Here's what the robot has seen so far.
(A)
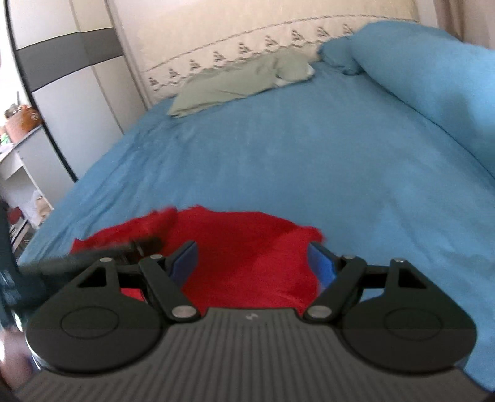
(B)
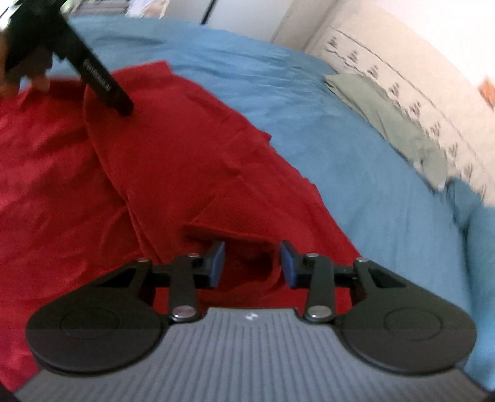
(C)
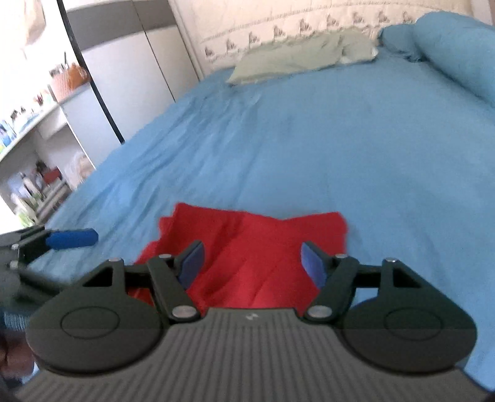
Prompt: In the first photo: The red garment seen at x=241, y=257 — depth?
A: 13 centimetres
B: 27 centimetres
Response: B

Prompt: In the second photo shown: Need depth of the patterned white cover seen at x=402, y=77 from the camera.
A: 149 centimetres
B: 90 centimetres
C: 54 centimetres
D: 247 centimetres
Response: B

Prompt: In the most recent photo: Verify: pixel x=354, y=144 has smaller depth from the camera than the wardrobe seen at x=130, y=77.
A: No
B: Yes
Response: B

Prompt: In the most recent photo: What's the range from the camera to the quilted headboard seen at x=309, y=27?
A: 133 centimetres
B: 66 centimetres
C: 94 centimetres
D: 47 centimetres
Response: C

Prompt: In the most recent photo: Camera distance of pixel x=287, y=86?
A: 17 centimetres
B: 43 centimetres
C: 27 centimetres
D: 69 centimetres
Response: D

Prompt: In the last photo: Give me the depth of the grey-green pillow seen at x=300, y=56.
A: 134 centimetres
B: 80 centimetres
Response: B

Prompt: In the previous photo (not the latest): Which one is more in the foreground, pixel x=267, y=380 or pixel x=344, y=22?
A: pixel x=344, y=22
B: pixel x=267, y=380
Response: B

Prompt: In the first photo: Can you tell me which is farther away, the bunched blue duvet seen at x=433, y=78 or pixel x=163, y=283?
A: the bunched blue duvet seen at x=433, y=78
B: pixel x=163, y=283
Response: A

